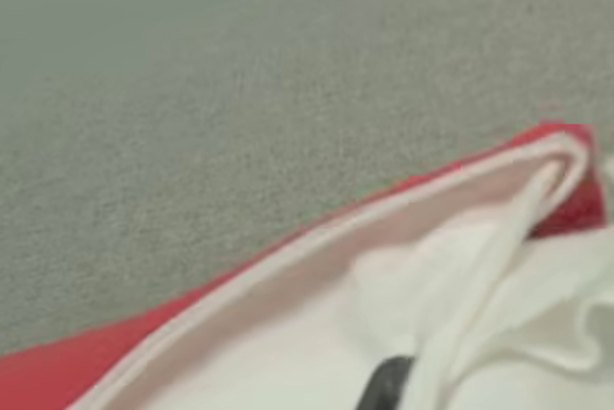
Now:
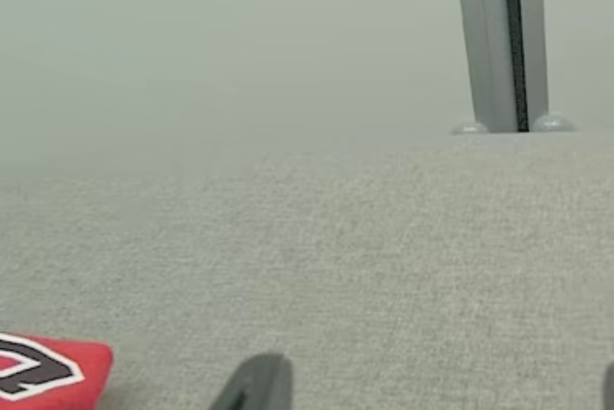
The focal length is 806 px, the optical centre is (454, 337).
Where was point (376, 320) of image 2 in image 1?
[25, 269]
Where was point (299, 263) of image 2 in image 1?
out of view
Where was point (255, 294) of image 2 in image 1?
out of view
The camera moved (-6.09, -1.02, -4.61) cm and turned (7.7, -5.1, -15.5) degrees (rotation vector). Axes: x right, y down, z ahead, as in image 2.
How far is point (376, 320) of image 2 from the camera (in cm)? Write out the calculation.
In image 1: (25, 269)
Lens distortion: small
With the camera's turn undone = (25, 269) rotated by (-7.7, 5.1, 15.5) degrees = (134, 280)
Shift in x = 134 − 376 = -242 px
Pixels from centre = 134 − 454 = -320 px
Depth = (focal length × move right − pixels from centre × move ahead) ÷ shift = (806 × (-6.09) − (-320) × (-4.61)) ÷ (-242) = (-4908.54 − 1475.2) ÷ (-242) = -6383.74 ÷ (-242) = 26.4 cm
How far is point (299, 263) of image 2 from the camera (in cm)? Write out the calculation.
In image 1: out of view, so can't triangulate
Estimated depth ≈ 30.0 cm
